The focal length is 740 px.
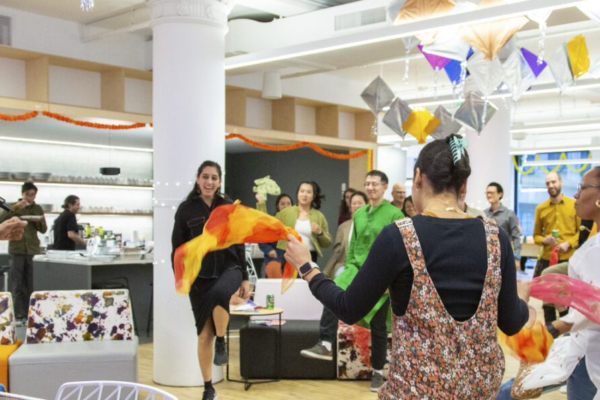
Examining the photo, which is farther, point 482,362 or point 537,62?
point 537,62

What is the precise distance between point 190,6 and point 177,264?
13.5ft

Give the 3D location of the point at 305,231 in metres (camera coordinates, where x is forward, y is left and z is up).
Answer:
(7.09, -0.06, -0.31)

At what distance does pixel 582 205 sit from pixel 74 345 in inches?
141

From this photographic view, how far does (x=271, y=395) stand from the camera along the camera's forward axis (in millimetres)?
5775

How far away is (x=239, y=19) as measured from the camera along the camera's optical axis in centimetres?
907

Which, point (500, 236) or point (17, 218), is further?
point (17, 218)

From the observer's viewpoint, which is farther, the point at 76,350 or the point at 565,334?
the point at 76,350

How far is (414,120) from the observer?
8892mm

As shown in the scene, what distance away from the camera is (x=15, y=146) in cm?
1062

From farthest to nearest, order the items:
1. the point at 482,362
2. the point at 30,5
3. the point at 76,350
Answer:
the point at 30,5, the point at 76,350, the point at 482,362

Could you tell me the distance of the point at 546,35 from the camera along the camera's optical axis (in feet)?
28.2

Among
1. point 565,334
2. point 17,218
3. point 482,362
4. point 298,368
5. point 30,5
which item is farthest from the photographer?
point 30,5

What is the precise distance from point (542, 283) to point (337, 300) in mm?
865

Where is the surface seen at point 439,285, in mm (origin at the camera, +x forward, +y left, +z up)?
(1991, -383, -235)

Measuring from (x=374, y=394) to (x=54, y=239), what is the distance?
5547mm

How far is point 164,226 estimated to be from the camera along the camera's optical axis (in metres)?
6.11

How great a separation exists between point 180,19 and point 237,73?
4.46m

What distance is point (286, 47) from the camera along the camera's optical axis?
680 centimetres

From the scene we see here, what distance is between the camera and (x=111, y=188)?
1164 centimetres

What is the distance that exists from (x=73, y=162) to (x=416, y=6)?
22.9ft

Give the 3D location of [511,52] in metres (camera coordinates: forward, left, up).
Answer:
(6.32, -1.82, 1.27)

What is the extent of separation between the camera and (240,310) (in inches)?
237
